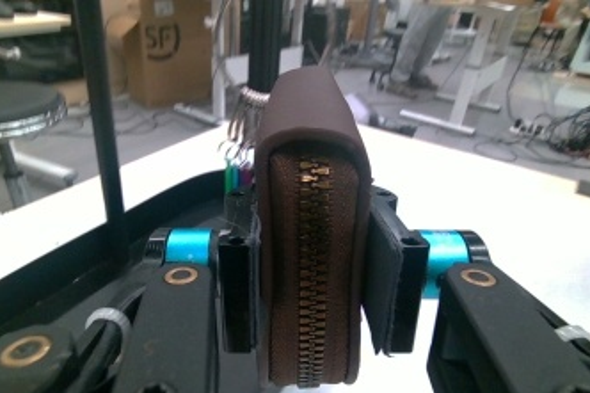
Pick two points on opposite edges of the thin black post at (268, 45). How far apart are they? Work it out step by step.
Actual size ≈ 9.2 cm
Edge pixels: (251, 45), (279, 46)
Apparent size = √((279 - 251)² + (46 - 45)²) = 28 px
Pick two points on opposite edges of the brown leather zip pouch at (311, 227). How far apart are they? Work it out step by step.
Actual size ≈ 2.3 cm
Edge pixels: (262, 227), (366, 227)
Apparent size = 366 - 262 = 104 px
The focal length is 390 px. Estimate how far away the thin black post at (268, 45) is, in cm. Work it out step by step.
Depth = focal length × actual size / apparent size = 390 × 9.2 / 28 = 128.1 cm
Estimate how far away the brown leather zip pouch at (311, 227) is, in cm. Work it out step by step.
Depth = focal length × actual size / apparent size = 390 × 2.3 / 104 = 8.6 cm
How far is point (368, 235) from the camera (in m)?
0.089
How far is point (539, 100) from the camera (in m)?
2.989
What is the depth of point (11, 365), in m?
0.053
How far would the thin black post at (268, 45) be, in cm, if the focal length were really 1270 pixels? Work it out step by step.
Depth = focal length × actual size / apparent size = 1270 × 9.2 / 28 = 417.3 cm
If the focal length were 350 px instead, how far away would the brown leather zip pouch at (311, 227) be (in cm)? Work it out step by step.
Depth = focal length × actual size / apparent size = 350 × 2.3 / 104 = 7.7 cm
